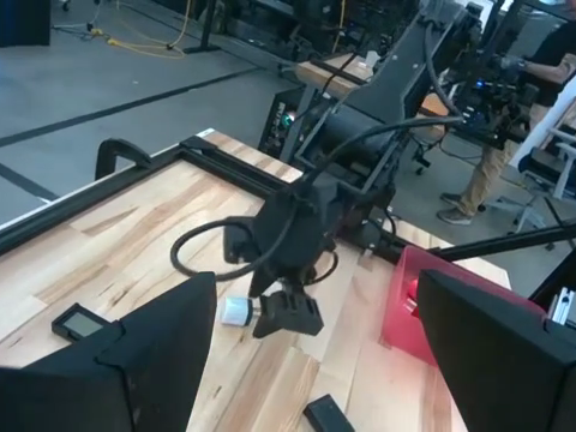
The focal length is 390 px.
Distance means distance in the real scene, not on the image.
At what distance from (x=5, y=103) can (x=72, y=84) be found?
2.102 feet

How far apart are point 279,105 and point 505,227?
2211 mm

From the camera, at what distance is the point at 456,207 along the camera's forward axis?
3.211 m

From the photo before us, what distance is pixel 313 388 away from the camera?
463 millimetres

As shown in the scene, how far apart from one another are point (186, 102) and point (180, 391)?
3720 millimetres

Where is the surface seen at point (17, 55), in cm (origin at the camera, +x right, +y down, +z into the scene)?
(-222.7, -131.7, 316.5)

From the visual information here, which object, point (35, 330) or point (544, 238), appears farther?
point (544, 238)

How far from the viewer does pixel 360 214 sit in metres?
0.731

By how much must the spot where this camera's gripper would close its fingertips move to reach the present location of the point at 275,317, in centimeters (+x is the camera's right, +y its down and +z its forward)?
(-2.2, 7.7, 26.2)

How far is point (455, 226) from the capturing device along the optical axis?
3012 millimetres

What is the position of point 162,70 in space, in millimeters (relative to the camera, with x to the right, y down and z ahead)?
(-1300, -1509, 4018)

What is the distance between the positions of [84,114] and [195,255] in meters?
2.625

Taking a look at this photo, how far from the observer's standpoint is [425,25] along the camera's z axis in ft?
1.388

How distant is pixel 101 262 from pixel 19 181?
72.04 inches

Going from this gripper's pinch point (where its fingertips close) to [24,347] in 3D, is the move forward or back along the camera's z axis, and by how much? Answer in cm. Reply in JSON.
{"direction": "forward", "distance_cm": 28.0}

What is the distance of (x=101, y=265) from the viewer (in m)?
0.508

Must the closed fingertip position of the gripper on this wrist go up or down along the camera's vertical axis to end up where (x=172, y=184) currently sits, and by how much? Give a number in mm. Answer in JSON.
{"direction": "up", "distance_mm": 79}

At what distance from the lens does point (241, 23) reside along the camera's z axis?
5.042m

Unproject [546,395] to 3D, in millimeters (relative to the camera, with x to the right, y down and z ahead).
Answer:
(41, 29, 61)

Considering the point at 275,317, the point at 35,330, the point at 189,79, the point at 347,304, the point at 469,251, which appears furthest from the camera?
the point at 189,79

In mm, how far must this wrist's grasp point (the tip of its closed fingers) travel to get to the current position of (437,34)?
407

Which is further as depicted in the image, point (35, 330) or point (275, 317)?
point (35, 330)

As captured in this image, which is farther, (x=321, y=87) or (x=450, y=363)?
(x=321, y=87)

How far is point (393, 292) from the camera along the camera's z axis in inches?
24.50

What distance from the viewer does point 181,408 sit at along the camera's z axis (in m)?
0.080

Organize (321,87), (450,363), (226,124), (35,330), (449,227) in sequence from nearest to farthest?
(450,363), (35,330), (321,87), (449,227), (226,124)

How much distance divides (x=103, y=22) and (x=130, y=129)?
2.659 metres
